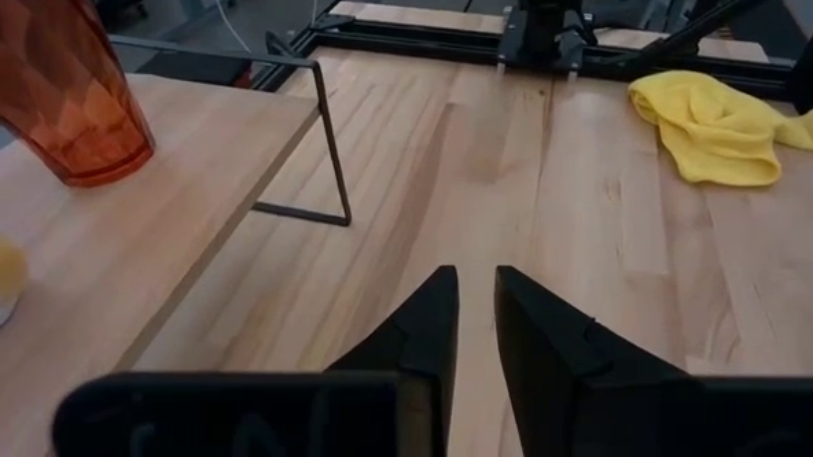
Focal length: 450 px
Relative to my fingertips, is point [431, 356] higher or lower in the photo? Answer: Lower.
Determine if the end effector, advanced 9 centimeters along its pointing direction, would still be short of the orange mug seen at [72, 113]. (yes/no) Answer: Yes.
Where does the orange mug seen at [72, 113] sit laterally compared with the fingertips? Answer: Left: 8.8 inches.
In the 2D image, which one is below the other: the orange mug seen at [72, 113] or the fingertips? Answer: The fingertips.
